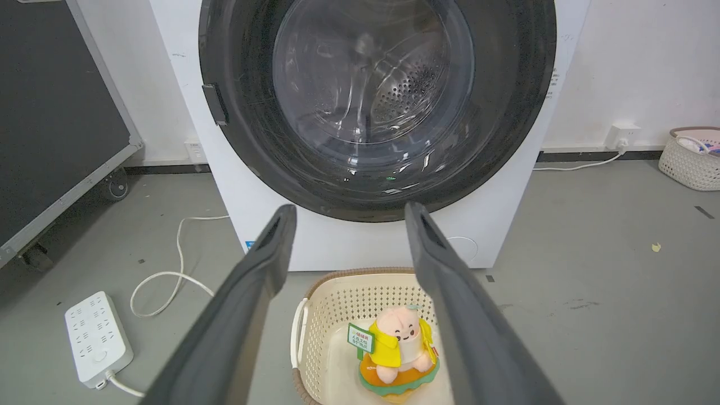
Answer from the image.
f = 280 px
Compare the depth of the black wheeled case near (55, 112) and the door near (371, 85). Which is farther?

black wheeled case

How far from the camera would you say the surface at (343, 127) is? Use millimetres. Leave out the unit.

502

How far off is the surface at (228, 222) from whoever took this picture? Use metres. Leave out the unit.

0.910

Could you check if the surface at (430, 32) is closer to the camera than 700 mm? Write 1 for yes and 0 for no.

1

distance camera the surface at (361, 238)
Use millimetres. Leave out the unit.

618

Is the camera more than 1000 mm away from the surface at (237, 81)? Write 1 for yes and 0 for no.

0

